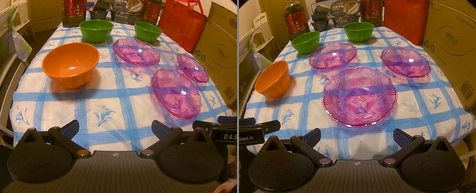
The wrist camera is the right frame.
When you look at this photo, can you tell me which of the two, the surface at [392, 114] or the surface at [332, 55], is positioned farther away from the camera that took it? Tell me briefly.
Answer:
I'd go with the surface at [332, 55].
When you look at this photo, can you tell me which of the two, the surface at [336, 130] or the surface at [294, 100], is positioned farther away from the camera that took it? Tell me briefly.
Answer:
I'd go with the surface at [294, 100].
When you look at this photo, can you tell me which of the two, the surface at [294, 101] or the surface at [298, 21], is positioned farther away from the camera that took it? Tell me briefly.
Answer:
I'd go with the surface at [298, 21].
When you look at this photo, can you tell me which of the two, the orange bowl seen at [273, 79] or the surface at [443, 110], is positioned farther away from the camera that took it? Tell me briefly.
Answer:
I'd go with the orange bowl seen at [273, 79].
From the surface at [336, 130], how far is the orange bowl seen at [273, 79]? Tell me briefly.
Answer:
Roughly 13.1 in in a straight line.
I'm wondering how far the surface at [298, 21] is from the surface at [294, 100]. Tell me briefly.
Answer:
About 22.0 in apart.
